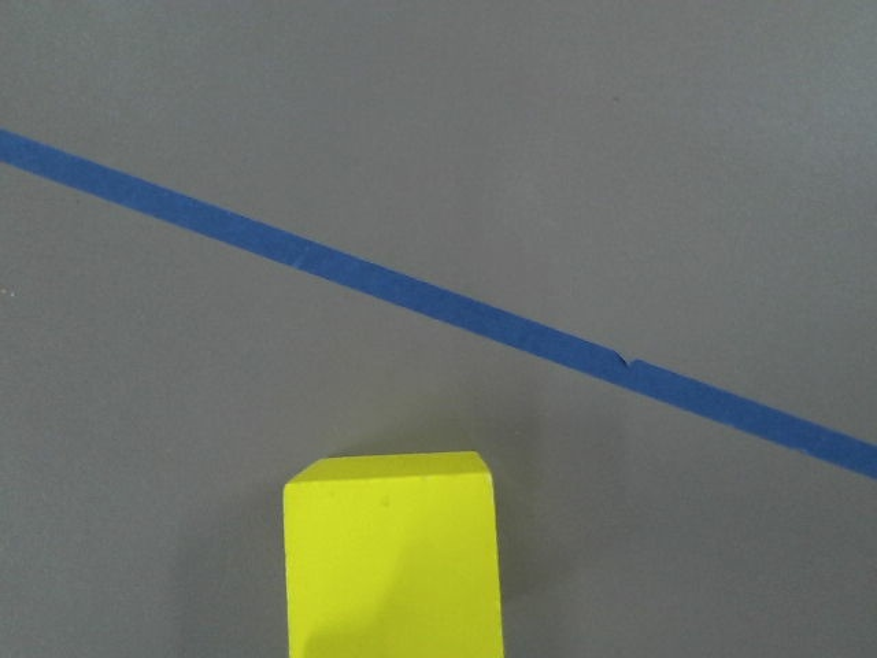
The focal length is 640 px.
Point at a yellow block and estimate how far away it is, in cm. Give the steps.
Pixel: (391, 533)
Endpoints: (287, 562), (496, 554)
Span in pixels = sqrt((496 - 287)**2 + (562 - 554)**2) = 209 px
Physical span ~ 4.9 cm
Distance = focal length * physical span / span in pixels = 640 * 4.9 / 209 = 15.0 cm
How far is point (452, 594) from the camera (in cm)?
14.9
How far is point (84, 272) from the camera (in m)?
0.204
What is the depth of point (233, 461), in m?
0.200
